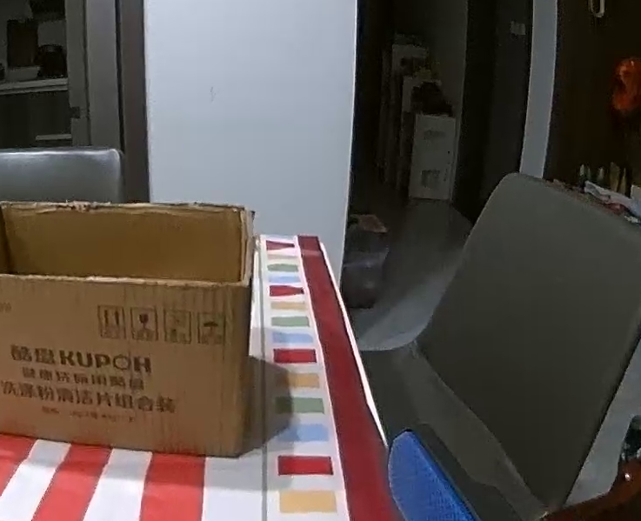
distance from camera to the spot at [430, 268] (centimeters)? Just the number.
268.9
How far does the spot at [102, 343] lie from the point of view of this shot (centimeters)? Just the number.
32.9
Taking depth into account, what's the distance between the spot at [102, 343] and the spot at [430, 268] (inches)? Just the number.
96.9
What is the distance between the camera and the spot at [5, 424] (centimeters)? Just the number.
35.6
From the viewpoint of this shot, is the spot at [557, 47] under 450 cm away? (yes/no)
Yes.
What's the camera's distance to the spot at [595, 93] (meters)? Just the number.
2.290
